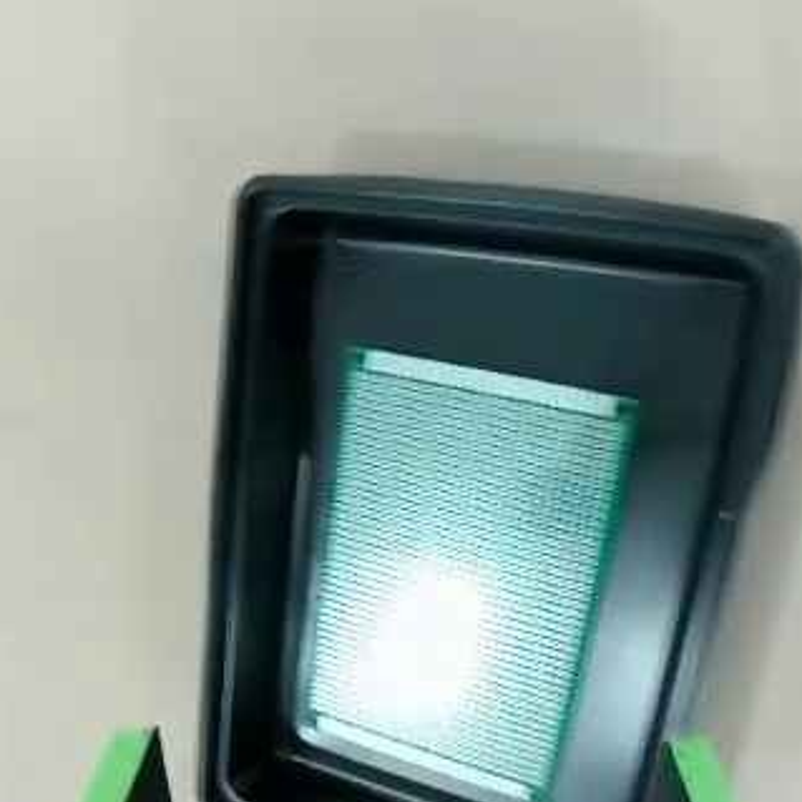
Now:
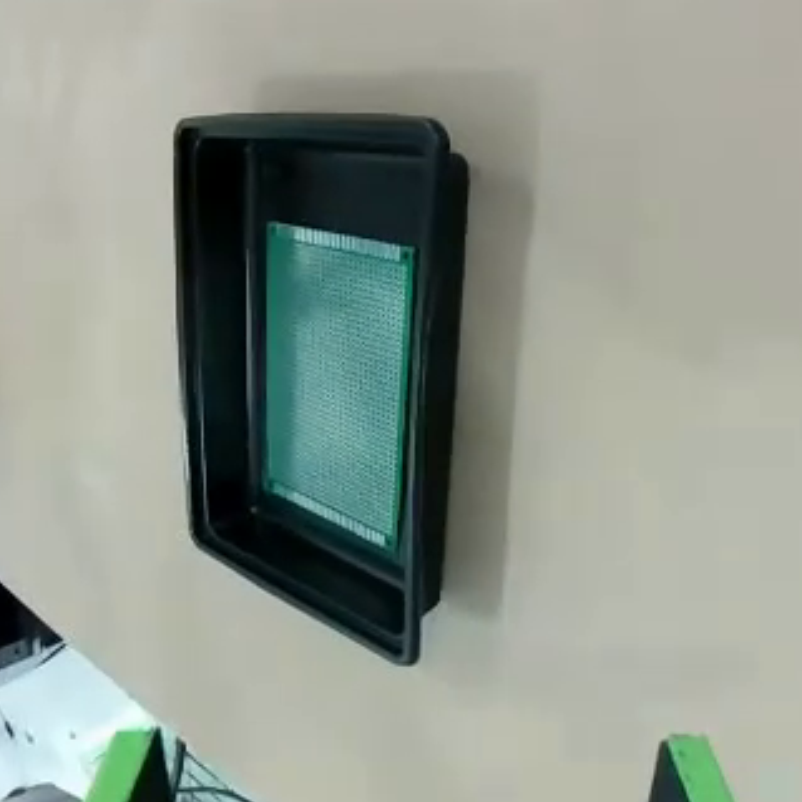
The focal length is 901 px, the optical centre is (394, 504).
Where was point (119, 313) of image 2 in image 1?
[26, 465]
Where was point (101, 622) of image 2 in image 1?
out of view
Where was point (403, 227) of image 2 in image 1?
[616, 369]
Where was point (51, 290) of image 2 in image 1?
out of view
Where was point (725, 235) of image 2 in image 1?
out of view
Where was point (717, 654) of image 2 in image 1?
out of view
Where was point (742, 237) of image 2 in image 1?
out of view
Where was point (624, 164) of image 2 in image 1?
out of view
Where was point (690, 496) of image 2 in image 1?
out of view
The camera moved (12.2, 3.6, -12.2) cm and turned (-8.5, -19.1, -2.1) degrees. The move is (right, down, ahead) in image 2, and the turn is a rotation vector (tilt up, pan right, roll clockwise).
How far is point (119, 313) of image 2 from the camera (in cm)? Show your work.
Same point in image 1: (26, 465)
Lens distortion: too large to triangulate
Depth by eye ≈ 46.0 cm
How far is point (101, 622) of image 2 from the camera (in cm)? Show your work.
Same point in image 1: out of view, so can't triangulate
Depth by eye ≈ 59.5 cm
